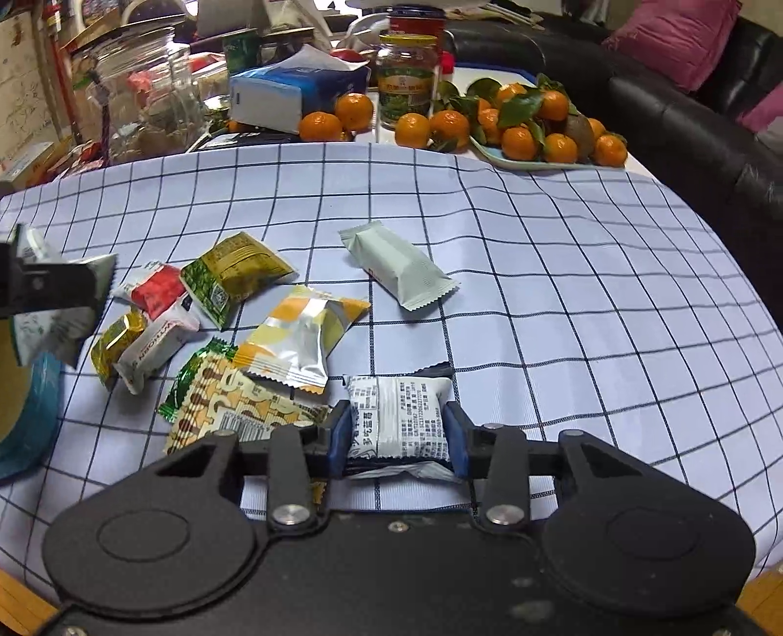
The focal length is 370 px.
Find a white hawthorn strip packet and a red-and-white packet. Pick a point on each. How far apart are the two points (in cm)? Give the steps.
White hawthorn strip packet: at (387, 257), depth ≈ 21.7 cm
Red-and-white packet: at (153, 288), depth ≈ 21.1 cm
Offset in the image plane ≈ 16.4 cm
Depth offset = 21.7 - 21.1 = 0.6 cm
Total distance = sqrt(offset in the image plane^2 + depth offset^2) = sqrt(16.4^2 + 0.6^2) = 16.4 cm
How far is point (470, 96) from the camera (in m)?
0.388
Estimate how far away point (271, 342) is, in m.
0.178
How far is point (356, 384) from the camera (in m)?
0.139
